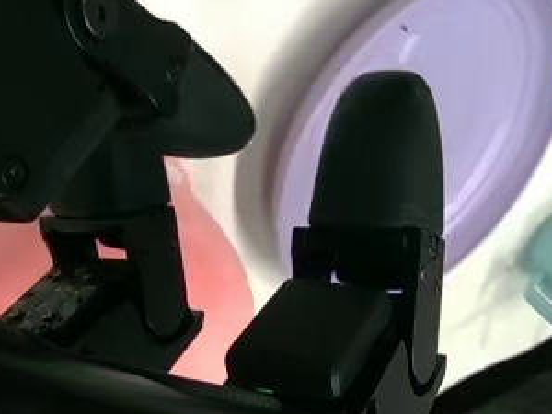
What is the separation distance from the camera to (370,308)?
11.4cm

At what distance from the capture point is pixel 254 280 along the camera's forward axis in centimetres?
38.9

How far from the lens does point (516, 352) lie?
2.195ft

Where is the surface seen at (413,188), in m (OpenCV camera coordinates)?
(0.024, -0.003, 0.126)

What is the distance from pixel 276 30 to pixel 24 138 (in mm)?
237

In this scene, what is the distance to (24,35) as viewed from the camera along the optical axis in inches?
3.18

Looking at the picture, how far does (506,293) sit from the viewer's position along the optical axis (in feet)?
1.918

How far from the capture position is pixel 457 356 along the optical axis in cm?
60.0

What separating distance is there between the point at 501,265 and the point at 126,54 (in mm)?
501

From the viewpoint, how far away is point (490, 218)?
46.5 cm

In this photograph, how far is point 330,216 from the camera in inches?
5.07

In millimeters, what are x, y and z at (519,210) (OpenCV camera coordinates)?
(176, 3, 512)

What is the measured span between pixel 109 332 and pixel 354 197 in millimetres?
47

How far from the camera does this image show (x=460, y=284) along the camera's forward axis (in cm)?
53.0

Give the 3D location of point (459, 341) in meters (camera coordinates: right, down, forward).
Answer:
(0.151, 0.111, 0.584)

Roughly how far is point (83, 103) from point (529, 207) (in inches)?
18.83
